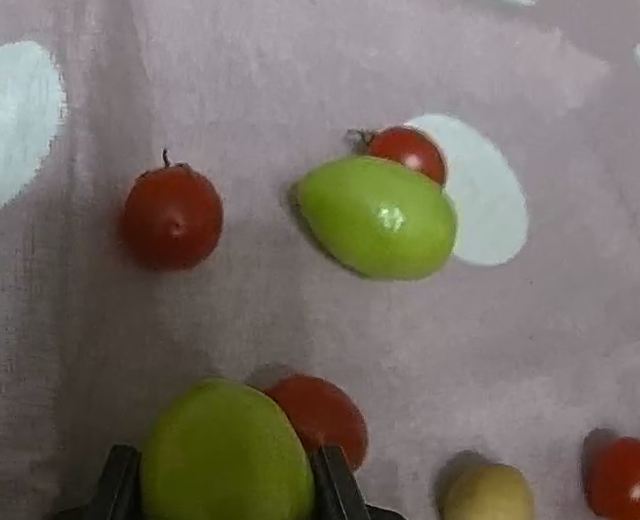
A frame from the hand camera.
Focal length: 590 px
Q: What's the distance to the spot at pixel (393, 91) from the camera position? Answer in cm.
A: 24.0 cm
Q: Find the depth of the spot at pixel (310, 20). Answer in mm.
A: 228 mm
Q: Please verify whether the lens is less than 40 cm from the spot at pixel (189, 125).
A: yep
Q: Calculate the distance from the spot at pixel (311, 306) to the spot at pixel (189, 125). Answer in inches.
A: 2.9 in
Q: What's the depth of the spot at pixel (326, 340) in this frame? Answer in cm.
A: 17.2 cm
